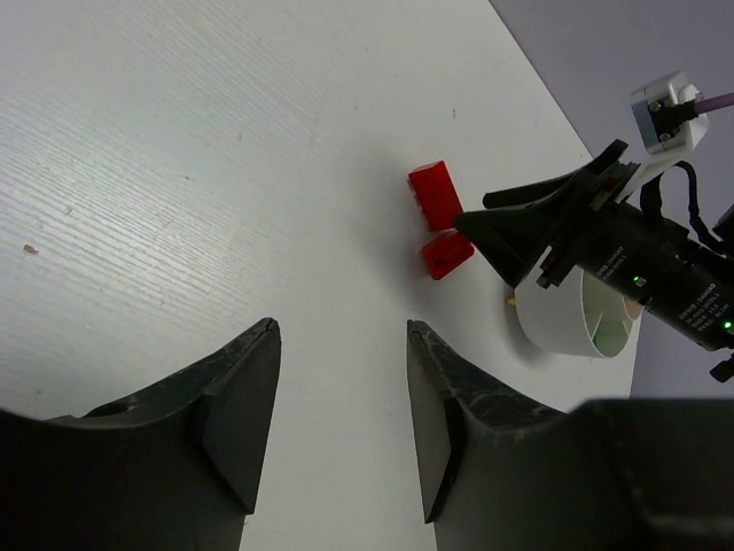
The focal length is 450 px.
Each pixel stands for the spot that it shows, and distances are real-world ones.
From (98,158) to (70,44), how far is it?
0.222ft

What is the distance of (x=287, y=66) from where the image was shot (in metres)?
0.357

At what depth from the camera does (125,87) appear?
11.06 inches

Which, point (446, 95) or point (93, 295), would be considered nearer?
point (93, 295)

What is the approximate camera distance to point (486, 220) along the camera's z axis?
35.7 centimetres

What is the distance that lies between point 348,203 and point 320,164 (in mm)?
41

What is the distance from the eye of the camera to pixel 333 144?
1.258ft

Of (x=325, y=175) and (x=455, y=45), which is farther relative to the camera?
(x=455, y=45)

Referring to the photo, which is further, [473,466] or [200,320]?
[200,320]

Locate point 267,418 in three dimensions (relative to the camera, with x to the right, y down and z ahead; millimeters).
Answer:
(-26, 40, 129)

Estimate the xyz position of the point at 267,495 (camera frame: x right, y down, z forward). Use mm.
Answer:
(-68, 160, 333)

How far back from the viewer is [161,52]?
295 millimetres

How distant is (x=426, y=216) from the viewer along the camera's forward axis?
0.453 meters

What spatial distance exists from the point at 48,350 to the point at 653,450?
0.295 m

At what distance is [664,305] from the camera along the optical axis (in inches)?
11.96

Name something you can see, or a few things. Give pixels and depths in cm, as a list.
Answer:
- round white divided dish [551,327]: 49.7 cm

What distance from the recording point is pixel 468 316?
0.493 metres

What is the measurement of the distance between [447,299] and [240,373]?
39.0cm
